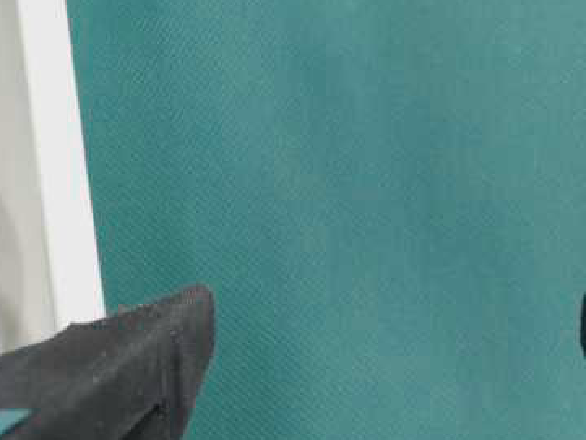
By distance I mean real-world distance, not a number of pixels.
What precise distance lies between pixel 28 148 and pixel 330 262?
0.083m

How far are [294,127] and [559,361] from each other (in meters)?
0.086

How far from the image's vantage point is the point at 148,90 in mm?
267

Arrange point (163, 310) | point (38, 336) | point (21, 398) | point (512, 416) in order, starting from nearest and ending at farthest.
point (21, 398), point (163, 310), point (512, 416), point (38, 336)

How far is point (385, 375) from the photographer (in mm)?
246

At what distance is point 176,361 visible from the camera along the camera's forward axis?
0.150 metres

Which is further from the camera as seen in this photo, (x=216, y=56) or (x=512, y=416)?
(x=216, y=56)

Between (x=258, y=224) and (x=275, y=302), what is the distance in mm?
20

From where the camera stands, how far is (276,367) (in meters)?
0.250

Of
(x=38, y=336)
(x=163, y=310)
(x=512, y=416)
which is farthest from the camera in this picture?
(x=38, y=336)

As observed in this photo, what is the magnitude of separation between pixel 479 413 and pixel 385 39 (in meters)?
0.095

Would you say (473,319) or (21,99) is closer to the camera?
(473,319)

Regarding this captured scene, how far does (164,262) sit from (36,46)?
61mm

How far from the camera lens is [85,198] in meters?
0.223

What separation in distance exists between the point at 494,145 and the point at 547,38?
3.0 cm

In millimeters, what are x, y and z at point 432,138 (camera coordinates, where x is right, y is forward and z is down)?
(34, 254, -20)

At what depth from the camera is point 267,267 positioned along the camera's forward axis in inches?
10.01

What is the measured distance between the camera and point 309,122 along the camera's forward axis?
0.851 feet

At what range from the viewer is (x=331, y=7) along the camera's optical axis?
264 mm

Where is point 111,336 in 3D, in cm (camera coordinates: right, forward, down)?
(-2.4, 13.6, 1.5)

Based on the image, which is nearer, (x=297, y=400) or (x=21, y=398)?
(x=21, y=398)

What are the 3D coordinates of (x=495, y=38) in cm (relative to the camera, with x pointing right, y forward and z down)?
(5.0, 25.6, -4.5)

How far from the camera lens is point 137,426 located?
0.143 metres
